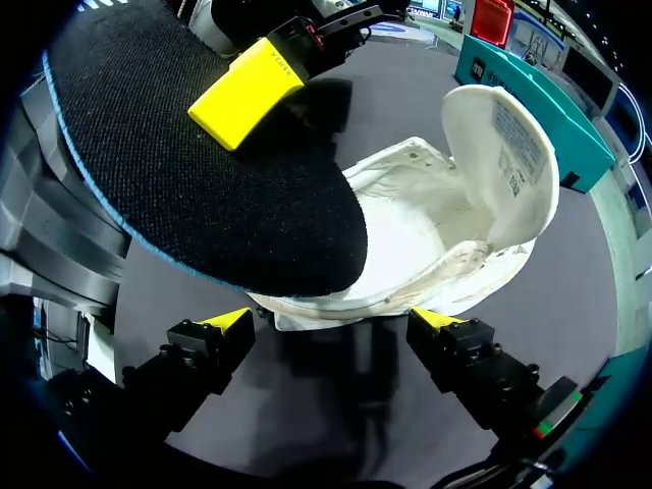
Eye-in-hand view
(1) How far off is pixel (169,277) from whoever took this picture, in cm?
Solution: 19.8 cm
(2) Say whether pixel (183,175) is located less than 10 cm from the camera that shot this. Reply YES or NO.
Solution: YES
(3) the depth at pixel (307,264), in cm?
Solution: 7.9 cm
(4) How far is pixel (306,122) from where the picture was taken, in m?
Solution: 0.293 m
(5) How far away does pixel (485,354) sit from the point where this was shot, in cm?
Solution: 5.9 cm
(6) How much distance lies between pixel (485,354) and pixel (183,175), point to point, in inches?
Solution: 4.6 in
